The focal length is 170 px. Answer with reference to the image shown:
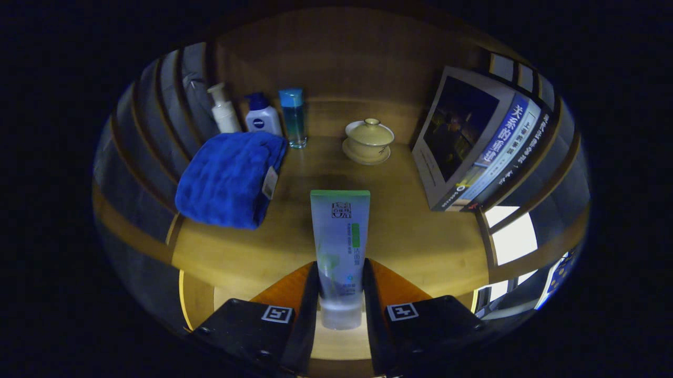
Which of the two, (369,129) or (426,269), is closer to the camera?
(426,269)

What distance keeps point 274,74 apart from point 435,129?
32.0cm

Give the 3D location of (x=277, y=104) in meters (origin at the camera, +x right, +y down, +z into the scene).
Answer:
(-0.131, -0.219, 0.295)

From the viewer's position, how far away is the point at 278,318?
0.053 meters

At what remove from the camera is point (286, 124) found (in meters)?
0.299

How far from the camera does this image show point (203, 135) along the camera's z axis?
0.254 m

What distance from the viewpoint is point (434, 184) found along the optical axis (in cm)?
25.3

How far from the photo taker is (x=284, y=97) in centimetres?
23.7

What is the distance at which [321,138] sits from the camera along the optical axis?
37.3 cm

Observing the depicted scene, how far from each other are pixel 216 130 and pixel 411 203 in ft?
1.440

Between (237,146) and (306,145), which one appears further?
(306,145)

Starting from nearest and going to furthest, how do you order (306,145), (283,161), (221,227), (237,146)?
(221,227)
(237,146)
(283,161)
(306,145)

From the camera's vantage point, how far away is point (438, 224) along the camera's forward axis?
0.810 feet

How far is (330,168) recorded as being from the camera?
1.046 feet

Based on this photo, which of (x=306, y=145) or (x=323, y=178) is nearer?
(x=323, y=178)

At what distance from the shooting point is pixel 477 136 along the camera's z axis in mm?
141

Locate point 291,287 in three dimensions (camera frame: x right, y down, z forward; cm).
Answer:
(-3.2, 6.8, 9.3)

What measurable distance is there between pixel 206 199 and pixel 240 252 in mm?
105

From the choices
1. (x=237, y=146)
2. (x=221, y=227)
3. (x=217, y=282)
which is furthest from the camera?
(x=237, y=146)

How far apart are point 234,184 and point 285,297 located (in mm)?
202

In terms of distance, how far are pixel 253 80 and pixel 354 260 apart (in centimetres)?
38.8

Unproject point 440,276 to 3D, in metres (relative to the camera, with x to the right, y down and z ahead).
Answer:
(0.146, 0.135, 0.193)

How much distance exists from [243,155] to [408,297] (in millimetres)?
293
